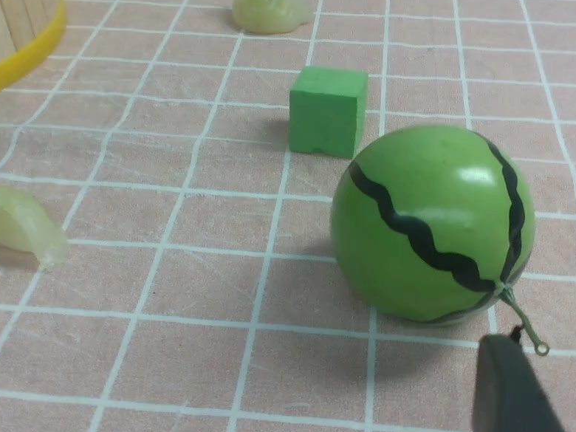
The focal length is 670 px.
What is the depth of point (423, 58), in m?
0.44
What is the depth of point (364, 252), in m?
0.24
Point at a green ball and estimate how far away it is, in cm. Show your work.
Pixel: (433, 219)
Edge pixels: (331, 224), (535, 224)
Size in the image = 535 - 331 = 204 px
Real size ≈ 7.5 cm
Depth = focal length · real size / size in the image = 670 · 7.5 / 204 = 24.6 cm
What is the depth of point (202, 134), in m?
0.37
